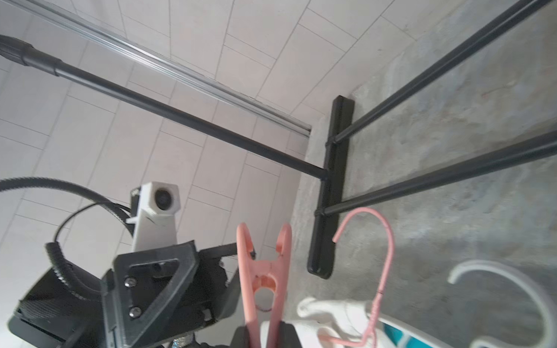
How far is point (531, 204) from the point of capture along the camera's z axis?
0.799ft

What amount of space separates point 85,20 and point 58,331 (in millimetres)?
745

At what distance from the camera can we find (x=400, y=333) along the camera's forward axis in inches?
7.50

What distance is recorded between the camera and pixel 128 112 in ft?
2.287

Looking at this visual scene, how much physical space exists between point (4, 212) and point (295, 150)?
0.790m

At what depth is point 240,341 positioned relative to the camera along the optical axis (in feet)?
0.257

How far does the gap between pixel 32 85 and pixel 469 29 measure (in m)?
0.941

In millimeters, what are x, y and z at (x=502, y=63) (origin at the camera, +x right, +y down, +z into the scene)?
(260, -118, 317)

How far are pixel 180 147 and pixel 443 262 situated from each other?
0.670 m

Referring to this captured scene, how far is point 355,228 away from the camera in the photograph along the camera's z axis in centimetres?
45.9

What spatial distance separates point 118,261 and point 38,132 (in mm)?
655

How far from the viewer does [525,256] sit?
0.233m

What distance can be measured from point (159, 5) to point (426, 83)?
0.569 meters

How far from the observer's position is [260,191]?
0.788 meters

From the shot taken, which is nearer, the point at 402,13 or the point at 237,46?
the point at 402,13

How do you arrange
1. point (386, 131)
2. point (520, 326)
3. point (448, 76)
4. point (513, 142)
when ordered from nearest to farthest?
point (520, 326), point (513, 142), point (448, 76), point (386, 131)

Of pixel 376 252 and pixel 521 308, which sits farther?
pixel 376 252

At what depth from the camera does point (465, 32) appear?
15.22 inches

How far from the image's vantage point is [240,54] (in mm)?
652

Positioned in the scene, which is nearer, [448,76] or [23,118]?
[448,76]

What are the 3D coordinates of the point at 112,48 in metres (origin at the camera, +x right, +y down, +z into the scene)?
(-0.463, -0.324, 0.693)

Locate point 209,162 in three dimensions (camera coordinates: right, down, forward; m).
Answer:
(-0.211, -0.031, 0.751)

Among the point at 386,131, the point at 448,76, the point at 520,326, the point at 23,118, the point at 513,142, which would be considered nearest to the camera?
the point at 520,326
